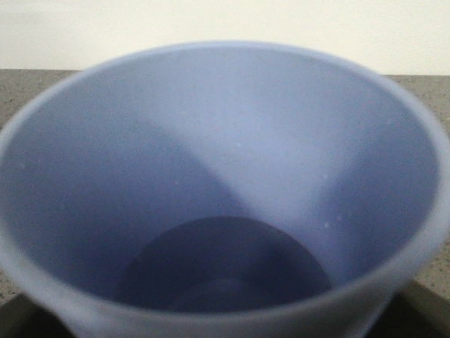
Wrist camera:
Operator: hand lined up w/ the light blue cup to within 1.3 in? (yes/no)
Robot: No.
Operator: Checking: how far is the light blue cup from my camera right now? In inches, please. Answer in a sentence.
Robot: Along the camera's viewing axis, the light blue cup is 4.2 in out.
